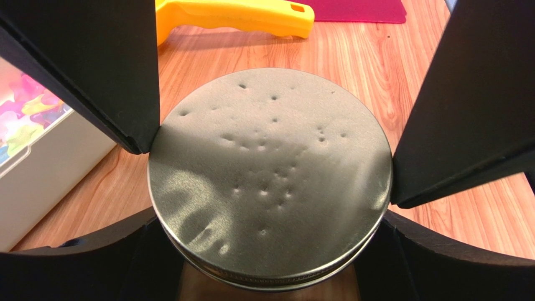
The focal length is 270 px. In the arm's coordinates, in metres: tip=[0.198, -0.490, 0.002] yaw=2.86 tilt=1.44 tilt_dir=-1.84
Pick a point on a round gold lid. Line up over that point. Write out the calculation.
Round gold lid: pixel (269, 125)
Where the gripper would land: (270, 187)
Offset right in the picture ≈ 0.002 m
Offset up in the picture ≈ -0.008 m (as if seen from straight overhead; perspective puts the point's pixel above the landing spot)
Picture right, in the arm's axes = (cos(yaw), sin(yaw)) = (cos(2.86), sin(2.86)) = (-0.961, 0.278)
Picture up, in the arm's axes = (-sin(yaw), cos(yaw)) = (-0.278, -0.961)
Move = offset right · picture right + offset up · picture up = 0.002 · (-0.961, 0.278) + (-0.008) · (-0.278, -0.961) = (0.000, 0.008) m
Goal = tip + move = (0.198, -0.490) + (0.000, 0.008) = (0.198, -0.482) m
Length of the move = √(0.000² + 0.008²) = 0.008 m
Lined up before the move (within 0.02 m)? 0.008 < 0.02, so yes
